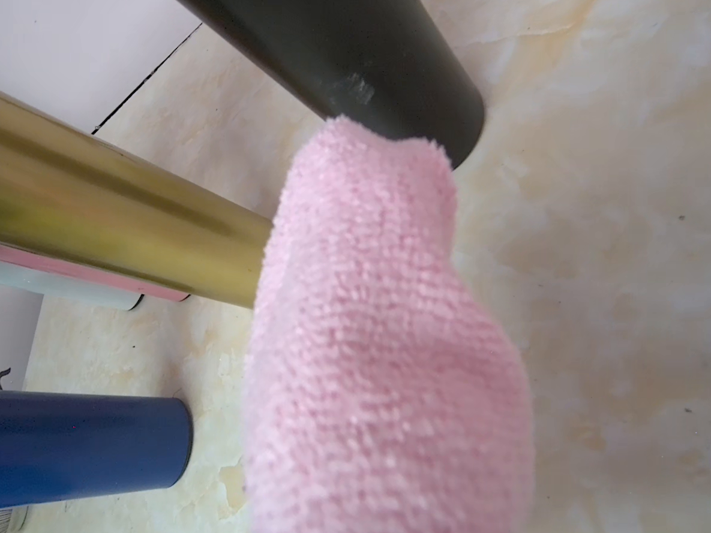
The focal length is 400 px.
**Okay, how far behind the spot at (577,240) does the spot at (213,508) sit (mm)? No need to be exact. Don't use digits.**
ninety-four millimetres

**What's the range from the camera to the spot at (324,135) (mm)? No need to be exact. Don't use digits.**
seventy-seven millimetres

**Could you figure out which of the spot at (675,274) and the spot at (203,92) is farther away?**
the spot at (203,92)

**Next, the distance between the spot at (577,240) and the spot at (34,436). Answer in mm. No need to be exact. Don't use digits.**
three hundred twenty-one millimetres

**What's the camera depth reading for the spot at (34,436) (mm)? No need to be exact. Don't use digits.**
two hundred thirty-five millimetres

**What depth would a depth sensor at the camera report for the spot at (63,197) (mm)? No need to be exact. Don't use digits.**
one hundred eighty-two millimetres

